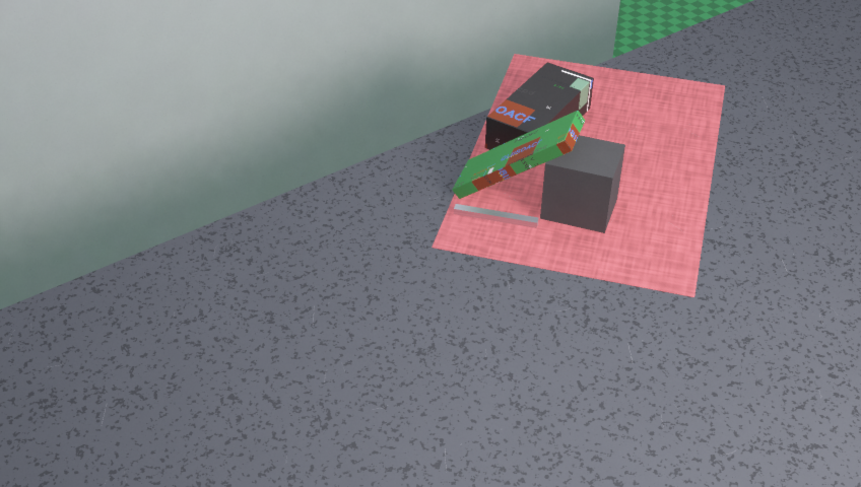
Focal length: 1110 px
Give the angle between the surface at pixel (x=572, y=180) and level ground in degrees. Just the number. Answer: 90
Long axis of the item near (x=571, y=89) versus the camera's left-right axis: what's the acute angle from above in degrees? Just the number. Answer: 57
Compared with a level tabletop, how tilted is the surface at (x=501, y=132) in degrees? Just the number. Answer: 90
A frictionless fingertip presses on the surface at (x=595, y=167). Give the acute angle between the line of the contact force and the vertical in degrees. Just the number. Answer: 0
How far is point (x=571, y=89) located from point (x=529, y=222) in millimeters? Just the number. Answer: 190
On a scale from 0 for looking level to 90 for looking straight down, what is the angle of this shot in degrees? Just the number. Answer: 41
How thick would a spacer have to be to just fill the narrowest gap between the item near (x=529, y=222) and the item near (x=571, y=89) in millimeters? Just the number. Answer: 87
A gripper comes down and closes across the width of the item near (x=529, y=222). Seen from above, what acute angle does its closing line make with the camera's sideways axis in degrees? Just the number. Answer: 76
